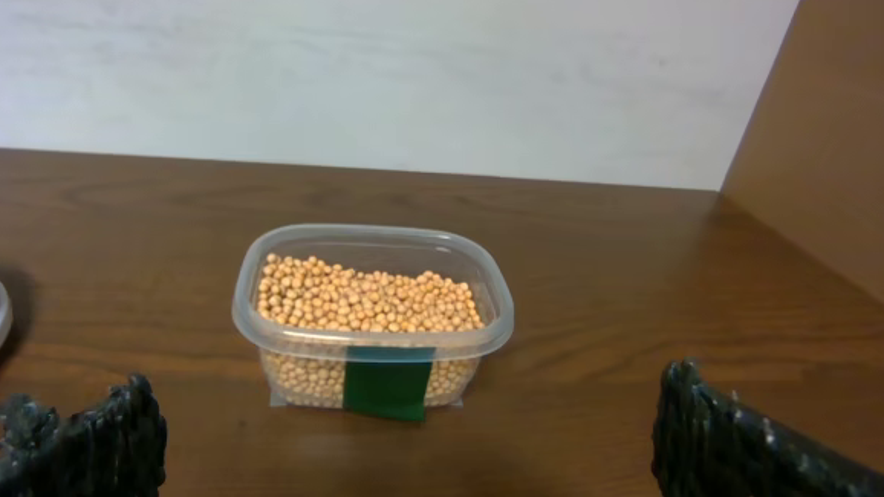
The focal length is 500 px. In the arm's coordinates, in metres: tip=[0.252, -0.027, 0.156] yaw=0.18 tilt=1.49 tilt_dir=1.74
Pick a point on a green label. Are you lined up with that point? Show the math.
Green label: pixel (383, 383)
Going straight down, the gripper lands: below the picture
Offset right in the picture ≈ 0.002 m
Offset up in the picture ≈ 0.139 m
Picture right, in the arm's axes = (cos(yaw), sin(yaw)) = (cos(0.18), sin(0.18)) = (0.984, 0.179)
Picture up, in the arm's axes = (-sin(yaw), cos(yaw)) = (-0.179, 0.984)
Move = offset right * picture right + offset up * picture up = 0.002 * (0.984, 0.179) + 0.139 * (-0.179, 0.984) = (-0.023, 0.137) m
New position = tip + move = (0.252, -0.027) + (-0.023, 0.137) = (0.229, 0.110) m
Distance to move = sqrt((-0.023)^2 + 0.137^2) = 0.139 m
Lined up (within 0.02 m)? 0.139 >= 0.02, so no
